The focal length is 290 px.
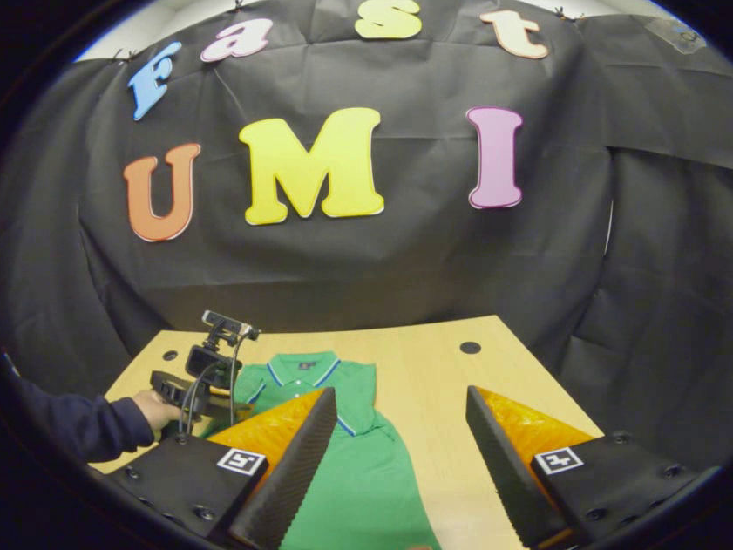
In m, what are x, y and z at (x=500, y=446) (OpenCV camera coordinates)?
(0.048, 0.074, 0.077)

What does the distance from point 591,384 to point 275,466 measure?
3.833 ft

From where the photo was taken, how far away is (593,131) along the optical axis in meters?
0.56

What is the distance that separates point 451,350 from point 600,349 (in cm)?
62.1

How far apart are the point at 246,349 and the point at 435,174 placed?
739 mm

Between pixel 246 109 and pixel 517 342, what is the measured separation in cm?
104.2

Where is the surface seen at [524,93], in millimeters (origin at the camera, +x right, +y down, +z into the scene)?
(439, -608, 552)

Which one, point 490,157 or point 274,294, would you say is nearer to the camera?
point 490,157

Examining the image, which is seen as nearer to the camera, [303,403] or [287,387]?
[303,403]

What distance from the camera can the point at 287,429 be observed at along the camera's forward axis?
9.9cm

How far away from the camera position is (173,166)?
61.3 cm

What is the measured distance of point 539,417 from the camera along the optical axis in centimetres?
8.9

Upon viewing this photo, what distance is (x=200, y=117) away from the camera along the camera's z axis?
0.58 metres

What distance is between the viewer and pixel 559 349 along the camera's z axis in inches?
33.75

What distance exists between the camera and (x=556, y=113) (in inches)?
22.03

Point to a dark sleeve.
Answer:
(84, 425)

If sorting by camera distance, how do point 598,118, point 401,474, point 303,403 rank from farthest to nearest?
point 598,118 > point 401,474 > point 303,403

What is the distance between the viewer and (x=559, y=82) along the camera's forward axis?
0.51 metres
